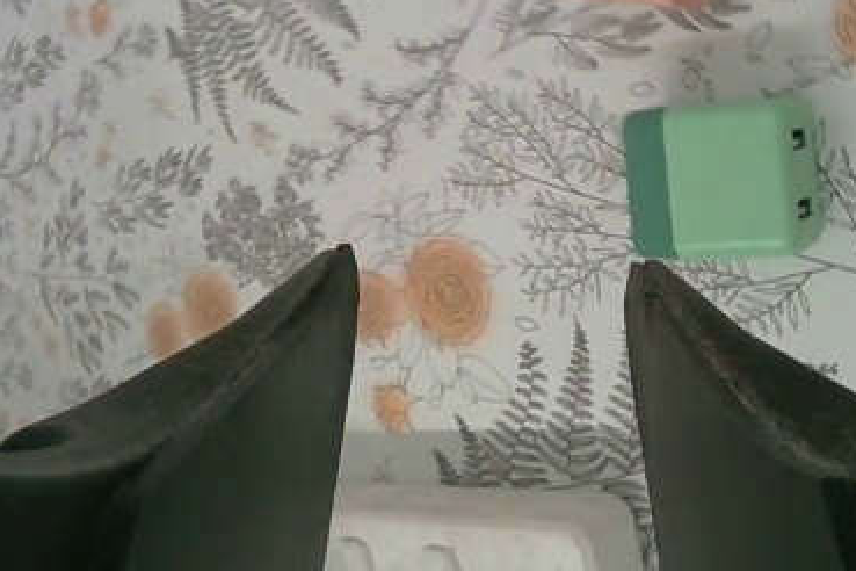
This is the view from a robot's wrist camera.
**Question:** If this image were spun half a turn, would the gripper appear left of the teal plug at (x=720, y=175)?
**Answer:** No

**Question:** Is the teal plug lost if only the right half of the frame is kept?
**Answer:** No

